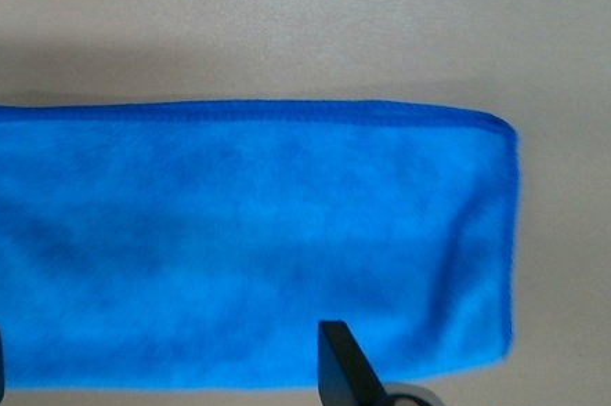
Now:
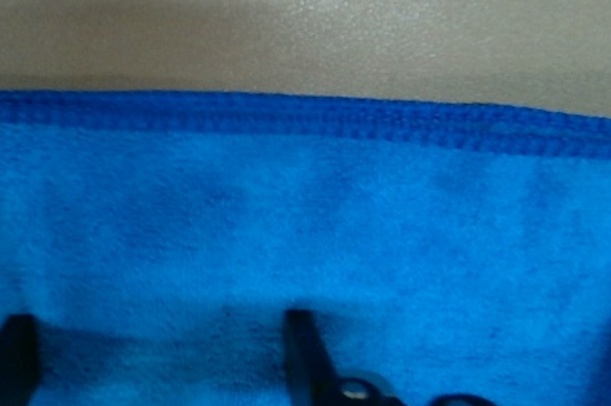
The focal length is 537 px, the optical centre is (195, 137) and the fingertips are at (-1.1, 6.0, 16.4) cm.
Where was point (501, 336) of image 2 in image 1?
[391, 229]
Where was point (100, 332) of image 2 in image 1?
[167, 238]
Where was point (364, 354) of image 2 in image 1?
[315, 242]
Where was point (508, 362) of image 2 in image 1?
[396, 244]
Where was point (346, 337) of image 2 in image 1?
[304, 234]
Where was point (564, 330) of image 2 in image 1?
[425, 224]
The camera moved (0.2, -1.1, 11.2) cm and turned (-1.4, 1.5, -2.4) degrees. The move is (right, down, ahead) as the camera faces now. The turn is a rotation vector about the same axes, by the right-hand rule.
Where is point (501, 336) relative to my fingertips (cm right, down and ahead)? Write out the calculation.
Match in image 1: (391, 229)
Lens distortion: small
Corrected for the turn = (391, 229) rotated by (1.4, -1.5, 2.4) degrees = (371, 222)
Shift in x = 371 − 501 = -130 px
Pixels from centre = 371 − 195 = 176 px
Depth = (focal length × move right − pixels from centre × move ahead) ÷ shift = (537 × 0.2 − 176 × 11.2) ÷ (-130) = (107.4 − 1971.2) ÷ (-130) = -1863.8 ÷ (-130) = 14.3 cm
Right of the camera = (x − centre x) × depth ÷ focal length = (501 − 195) × 14.3 ÷ 537 = 8.1 cm
Down from the camera = (y − centre y) × depth ÷ focal length = (336 − 137) × 14.3 ÷ 537 = 5.3 cm
From the fingertips = (right, down, depth) − fingertips = (8.1, 5.3, 14.3) − (-1.1, 6.0, 16.4) = (9.2, -0.7, -2.1) cm
Between the fingers? no
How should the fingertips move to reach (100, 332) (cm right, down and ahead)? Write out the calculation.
Match in image 1: (167, 238)
Lens distortion: small
Corrected for the turn = (167, 238) rotated by (1.4, -1.5, 2.4) degrees = (149, 223)
Shift in y = 223 − 332 = -109 px
Pixels from centre = 223 − 137 = 86 px
Depth = (focal length × move down − pixels from centre × move ahead) ÷ shift = (537 × (-1.1) − 86 × 11.2) ÷ (-109) = (-590.7 − 963.2) ÷ (-109) = -1553.9 ÷ (-109) = 14.3 cm
Right of the camera = (x − centre x) × depth ÷ focal length = (100 − 195) × 14.3 ÷ 537 = -2.5 cm
Down from the camera = (y − centre y) × depth ÷ focal length = (332 − 137) × 14.3 ÷ 537 = 5.2 cm
From the fingertips = (right, down, depth) − fingertips = (-2.5, 5.2, 14.3) − (-1.1, 6.0, 16.4) = (-1.4, -0.8, -2.1) cm
Between the fingers? maybe
